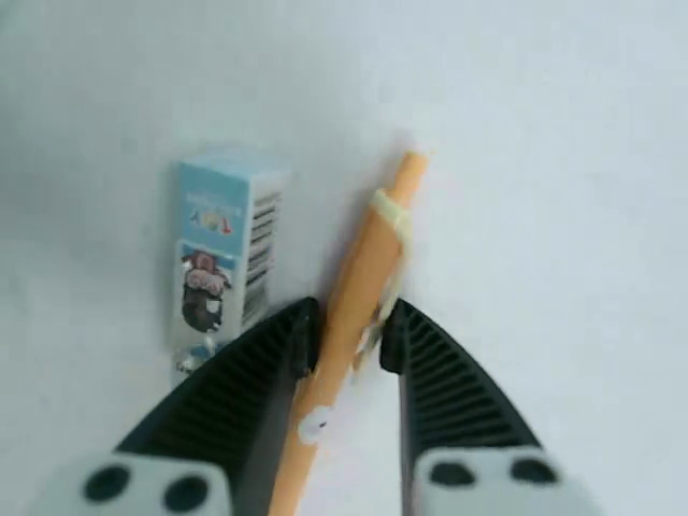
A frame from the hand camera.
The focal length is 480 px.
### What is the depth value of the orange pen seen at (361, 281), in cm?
Roughly 12.6 cm.

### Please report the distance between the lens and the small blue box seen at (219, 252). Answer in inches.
It's roughly 4.6 in from the lens.

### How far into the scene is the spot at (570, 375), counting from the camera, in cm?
I'd estimate 14.3 cm.

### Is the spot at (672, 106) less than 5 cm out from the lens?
No.

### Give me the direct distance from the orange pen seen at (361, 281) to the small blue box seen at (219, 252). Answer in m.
Roughly 0.036 m in a straight line.

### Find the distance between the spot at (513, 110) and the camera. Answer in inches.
Looks like 4.5 in.

